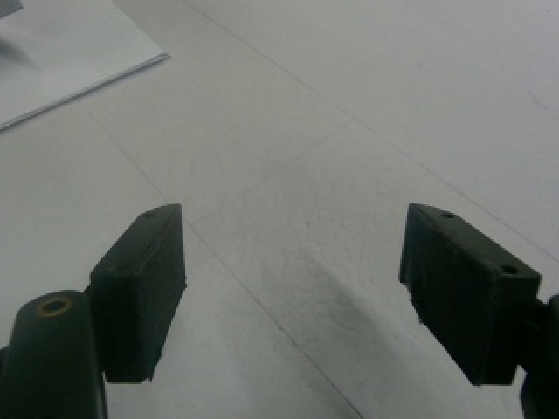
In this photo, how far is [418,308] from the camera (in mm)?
92

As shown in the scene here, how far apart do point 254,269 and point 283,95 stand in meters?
0.093

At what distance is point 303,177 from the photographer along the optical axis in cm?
15.4

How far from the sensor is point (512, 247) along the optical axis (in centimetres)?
14.5

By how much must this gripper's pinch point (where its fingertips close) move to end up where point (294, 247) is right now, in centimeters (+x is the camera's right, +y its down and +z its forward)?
(0.2, 0.7, 2.3)

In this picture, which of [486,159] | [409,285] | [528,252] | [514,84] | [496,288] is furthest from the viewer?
[514,84]

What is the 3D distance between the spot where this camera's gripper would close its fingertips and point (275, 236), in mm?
26

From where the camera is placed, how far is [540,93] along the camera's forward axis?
0.201 metres

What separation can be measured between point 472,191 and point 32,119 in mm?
189

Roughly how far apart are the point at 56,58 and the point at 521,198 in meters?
0.223

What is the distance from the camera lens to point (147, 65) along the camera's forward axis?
0.187m

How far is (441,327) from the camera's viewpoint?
0.083 meters

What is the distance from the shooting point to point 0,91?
0.545 feet

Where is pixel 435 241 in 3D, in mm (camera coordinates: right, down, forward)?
(34, 7, 84)

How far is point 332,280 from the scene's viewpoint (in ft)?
0.426

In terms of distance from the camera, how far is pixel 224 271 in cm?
12.8

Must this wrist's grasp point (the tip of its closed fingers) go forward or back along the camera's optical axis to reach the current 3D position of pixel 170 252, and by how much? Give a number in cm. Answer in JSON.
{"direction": "back", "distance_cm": 2.8}

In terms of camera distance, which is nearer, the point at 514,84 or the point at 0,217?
the point at 0,217

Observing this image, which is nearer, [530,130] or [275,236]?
[275,236]

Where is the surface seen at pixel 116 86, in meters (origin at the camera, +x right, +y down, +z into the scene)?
(-0.078, -0.059, 0.176)

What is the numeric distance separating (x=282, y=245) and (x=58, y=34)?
0.556ft

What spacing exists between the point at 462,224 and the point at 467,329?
0.022 metres

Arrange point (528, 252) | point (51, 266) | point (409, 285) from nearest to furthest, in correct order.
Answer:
point (409, 285), point (51, 266), point (528, 252)

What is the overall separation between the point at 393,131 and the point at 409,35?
85 mm

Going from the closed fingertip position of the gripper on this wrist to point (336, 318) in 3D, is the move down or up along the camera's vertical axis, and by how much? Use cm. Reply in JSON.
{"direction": "down", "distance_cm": 2.8}

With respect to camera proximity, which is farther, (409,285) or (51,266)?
(51,266)

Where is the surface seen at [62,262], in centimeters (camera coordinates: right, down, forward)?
(-7.3, 1.8, 12.4)
